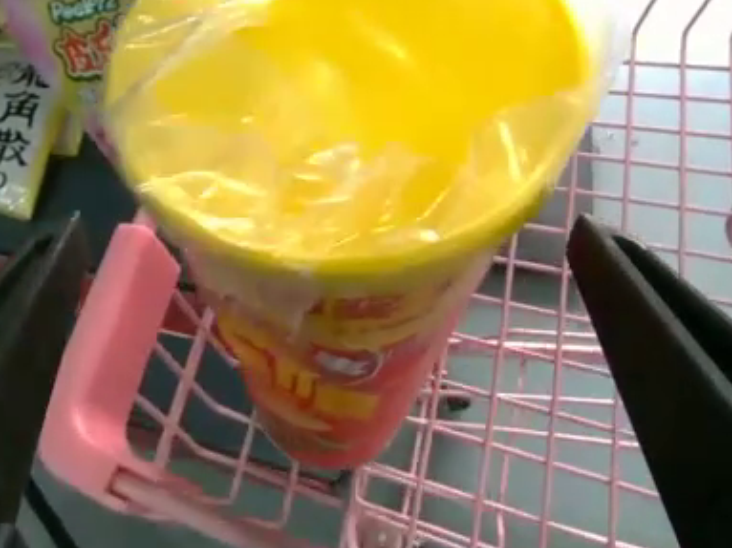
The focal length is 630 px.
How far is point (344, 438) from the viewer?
7.39 inches

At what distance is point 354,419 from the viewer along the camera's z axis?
6.52 inches

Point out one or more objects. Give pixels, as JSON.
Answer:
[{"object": "yellow lid", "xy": [358, 75]}]

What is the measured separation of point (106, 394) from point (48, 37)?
0.919ft

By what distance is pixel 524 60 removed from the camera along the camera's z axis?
90mm

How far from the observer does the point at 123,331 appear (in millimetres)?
178

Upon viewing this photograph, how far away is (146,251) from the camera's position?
0.187 m

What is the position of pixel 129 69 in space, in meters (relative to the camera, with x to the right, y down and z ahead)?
(-0.033, -0.028, 0.083)

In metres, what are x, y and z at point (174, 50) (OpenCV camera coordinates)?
(-0.027, -0.031, 0.084)

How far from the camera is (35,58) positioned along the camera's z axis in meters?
0.369

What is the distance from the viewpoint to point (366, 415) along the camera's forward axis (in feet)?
0.537

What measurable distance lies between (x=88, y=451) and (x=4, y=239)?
0.368 m

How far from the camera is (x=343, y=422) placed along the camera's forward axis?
0.555ft

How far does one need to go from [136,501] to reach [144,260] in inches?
2.73
